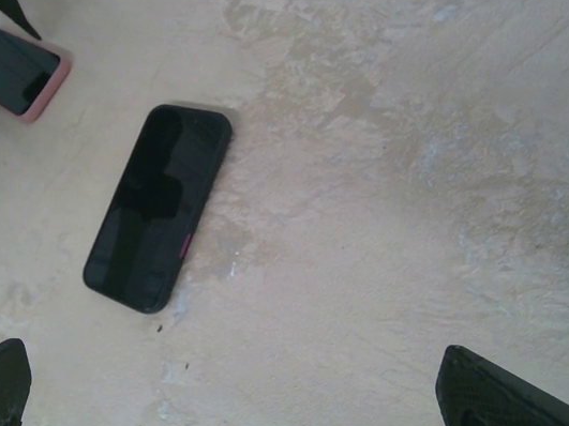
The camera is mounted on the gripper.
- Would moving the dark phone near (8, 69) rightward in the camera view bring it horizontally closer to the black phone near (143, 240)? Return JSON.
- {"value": "yes"}
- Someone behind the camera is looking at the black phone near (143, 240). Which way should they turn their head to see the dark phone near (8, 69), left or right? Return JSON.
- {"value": "left"}
